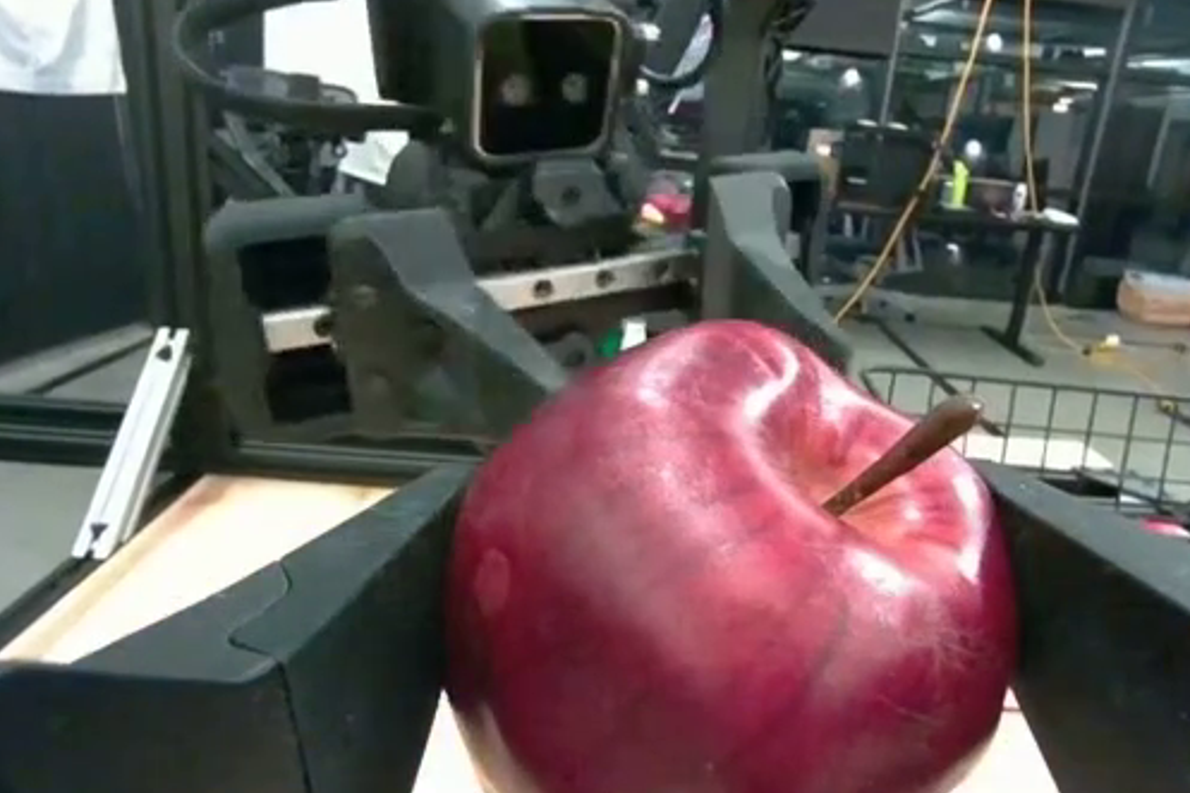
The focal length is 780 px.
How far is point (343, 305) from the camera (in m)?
0.186
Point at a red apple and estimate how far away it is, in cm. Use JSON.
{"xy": [726, 648], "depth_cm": 6.4}
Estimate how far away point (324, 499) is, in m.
0.536
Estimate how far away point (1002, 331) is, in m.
4.477
